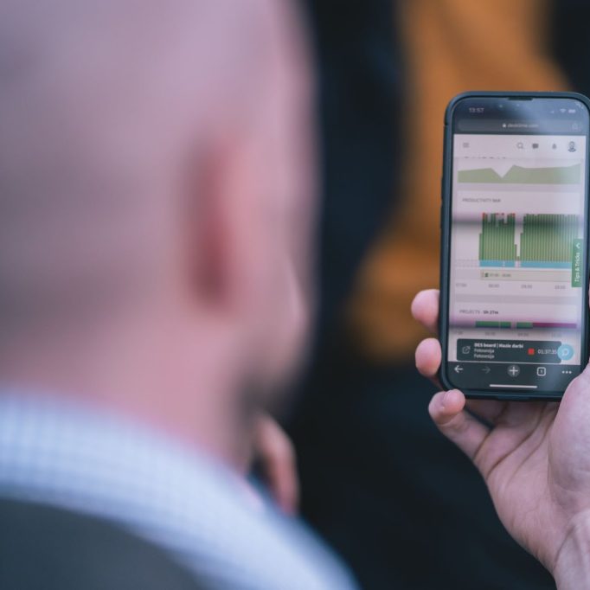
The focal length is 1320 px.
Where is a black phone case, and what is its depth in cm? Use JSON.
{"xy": [448, 234], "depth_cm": 64.5}
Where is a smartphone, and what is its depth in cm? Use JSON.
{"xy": [516, 241], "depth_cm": 63.6}
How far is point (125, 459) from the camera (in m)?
0.471
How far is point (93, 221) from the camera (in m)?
0.449
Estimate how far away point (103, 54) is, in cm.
45.1
